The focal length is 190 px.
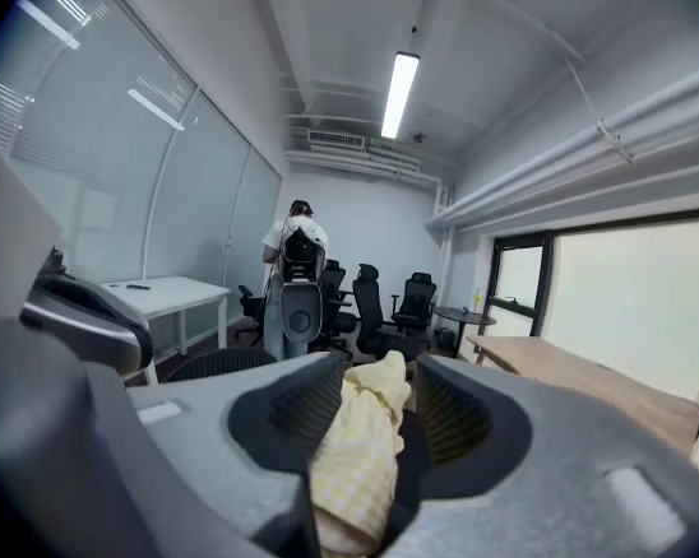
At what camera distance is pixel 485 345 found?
46.85 inches

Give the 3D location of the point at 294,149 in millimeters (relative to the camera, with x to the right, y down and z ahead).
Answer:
(-1210, -2625, 3443)

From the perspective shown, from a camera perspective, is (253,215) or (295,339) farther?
(253,215)

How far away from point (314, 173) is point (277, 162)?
2.612 feet

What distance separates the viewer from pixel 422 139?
7.632ft

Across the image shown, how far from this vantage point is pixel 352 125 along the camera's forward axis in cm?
293.2

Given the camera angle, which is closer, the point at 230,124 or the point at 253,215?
the point at 230,124

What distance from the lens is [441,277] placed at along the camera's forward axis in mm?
3376

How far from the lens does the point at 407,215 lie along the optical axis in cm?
359.6

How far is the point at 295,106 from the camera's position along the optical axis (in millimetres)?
2715

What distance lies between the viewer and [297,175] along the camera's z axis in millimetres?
3568

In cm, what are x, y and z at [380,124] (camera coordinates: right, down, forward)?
(42.6, -237.2, 239.4)

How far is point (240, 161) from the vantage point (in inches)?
85.73

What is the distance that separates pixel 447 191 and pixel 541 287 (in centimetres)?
258.9

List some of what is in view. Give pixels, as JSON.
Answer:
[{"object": "clothing", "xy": [360, 449]}]

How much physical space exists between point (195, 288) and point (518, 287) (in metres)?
3.614

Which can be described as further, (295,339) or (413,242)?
(413,242)

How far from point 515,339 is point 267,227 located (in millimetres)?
3926
